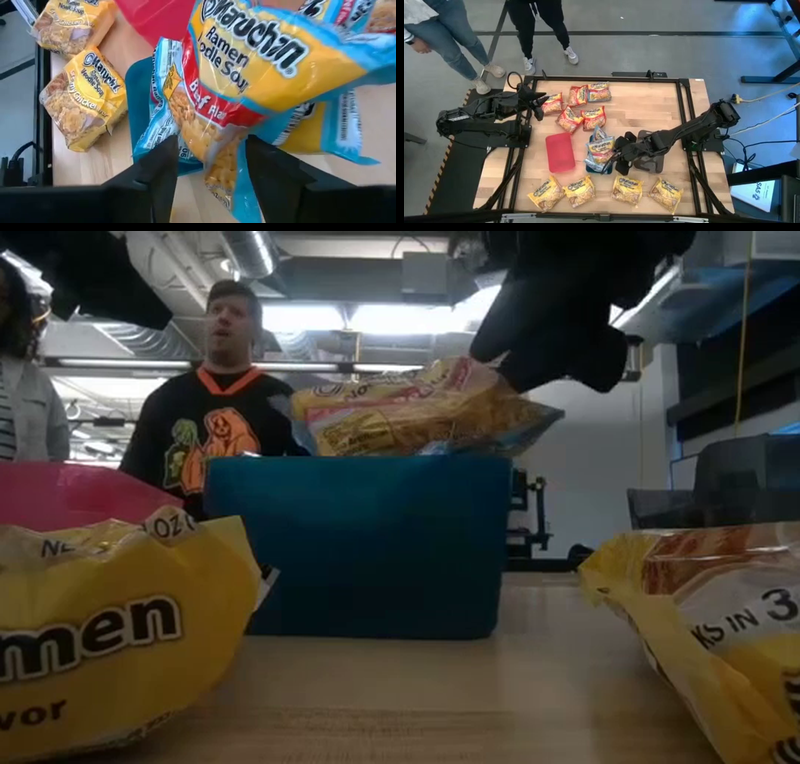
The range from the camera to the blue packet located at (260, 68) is 84 mm.
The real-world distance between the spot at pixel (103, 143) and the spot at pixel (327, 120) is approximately 262 mm.
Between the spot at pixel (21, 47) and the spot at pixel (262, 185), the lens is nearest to the spot at pixel (262, 185).
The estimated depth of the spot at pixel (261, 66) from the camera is 84 mm.
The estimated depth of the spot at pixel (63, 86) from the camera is 281 mm.
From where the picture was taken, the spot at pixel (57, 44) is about 313 mm away.
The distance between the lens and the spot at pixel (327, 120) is 102 mm.
